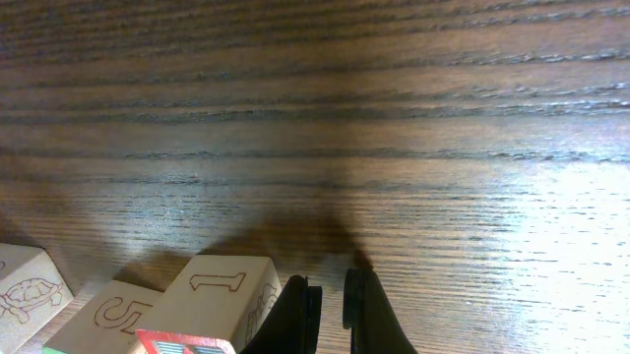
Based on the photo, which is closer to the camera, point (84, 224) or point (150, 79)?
point (150, 79)

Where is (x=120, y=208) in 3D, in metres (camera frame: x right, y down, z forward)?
(-0.066, 0.011, 0.110)

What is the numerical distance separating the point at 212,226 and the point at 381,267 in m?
0.06

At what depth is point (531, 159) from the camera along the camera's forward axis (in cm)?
7.1

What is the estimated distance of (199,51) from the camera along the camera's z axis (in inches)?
3.04

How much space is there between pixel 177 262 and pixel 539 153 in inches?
4.52

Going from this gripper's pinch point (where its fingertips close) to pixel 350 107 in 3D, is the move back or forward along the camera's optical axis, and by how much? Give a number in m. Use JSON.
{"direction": "back", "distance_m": 0.020}

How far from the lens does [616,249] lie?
0.07 meters

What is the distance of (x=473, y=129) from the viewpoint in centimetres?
7.0

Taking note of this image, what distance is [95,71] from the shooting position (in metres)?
0.09

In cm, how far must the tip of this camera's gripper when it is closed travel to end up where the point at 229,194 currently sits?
3.8

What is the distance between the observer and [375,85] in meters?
0.07

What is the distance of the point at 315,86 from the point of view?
74mm

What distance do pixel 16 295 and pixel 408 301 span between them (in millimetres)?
145

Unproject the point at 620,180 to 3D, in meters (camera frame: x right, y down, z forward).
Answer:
(0.066, 0.001, 0.068)

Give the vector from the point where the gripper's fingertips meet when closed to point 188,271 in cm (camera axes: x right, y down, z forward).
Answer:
(-4.0, -0.4, 0.9)

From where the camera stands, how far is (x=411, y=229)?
0.09 meters

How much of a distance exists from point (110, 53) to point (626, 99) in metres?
0.12

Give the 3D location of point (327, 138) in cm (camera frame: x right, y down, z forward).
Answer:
(0.4, -0.9, 8.0)

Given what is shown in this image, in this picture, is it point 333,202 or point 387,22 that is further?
point 333,202

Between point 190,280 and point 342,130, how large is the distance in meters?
0.07

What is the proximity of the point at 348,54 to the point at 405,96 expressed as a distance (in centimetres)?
1.5

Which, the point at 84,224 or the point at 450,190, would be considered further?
the point at 84,224

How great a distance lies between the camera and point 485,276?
8.8 cm

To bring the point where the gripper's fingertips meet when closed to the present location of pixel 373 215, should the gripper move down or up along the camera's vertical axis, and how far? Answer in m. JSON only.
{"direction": "up", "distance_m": 0.024}
